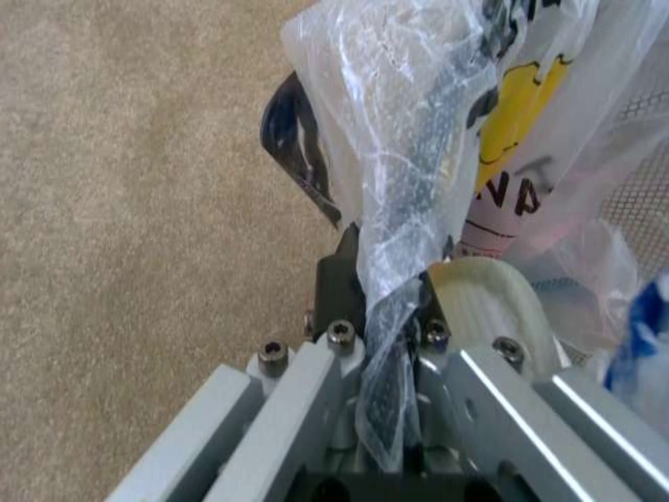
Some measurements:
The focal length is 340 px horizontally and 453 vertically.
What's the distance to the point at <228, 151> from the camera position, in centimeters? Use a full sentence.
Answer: The distance between the lens and the point at <228, 151> is 45.2 cm.
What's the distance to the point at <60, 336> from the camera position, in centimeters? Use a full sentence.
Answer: In this image, the depth of the point at <60, 336> is roughly 32.0 cm.
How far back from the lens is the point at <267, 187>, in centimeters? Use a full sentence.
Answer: The distance between the lens and the point at <267, 187> is 44.5 cm.
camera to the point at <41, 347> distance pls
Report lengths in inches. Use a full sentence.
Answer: The z-distance from the camera to the point at <41, 347> is 12.3 in.
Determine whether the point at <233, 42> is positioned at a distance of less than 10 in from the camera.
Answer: No.
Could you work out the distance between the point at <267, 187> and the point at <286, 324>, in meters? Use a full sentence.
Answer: The actual distance between the point at <267, 187> and the point at <286, 324> is close to 0.145 m.
